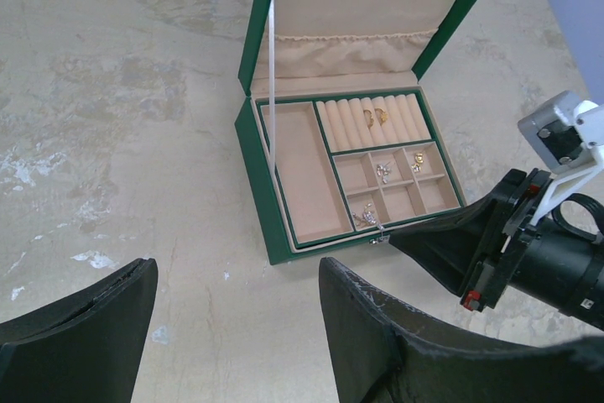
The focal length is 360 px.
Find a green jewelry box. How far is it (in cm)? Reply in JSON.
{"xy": [364, 180], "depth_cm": 40.1}
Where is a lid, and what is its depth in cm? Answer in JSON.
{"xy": [350, 37], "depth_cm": 36.5}
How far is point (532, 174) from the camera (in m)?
0.261
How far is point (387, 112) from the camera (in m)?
0.421
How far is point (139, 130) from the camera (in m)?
0.391
